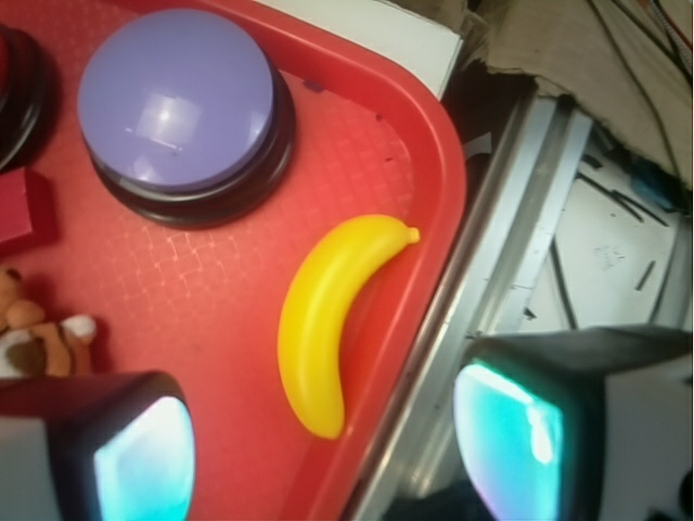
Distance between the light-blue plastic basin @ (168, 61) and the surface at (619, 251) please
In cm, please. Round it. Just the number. No light-blue plastic basin visible
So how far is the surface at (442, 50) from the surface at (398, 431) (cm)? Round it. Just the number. 18
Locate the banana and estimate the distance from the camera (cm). (326, 326), 13 cm
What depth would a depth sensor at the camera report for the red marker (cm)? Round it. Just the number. Red marker not visible
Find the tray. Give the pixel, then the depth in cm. (217, 293), 15 cm
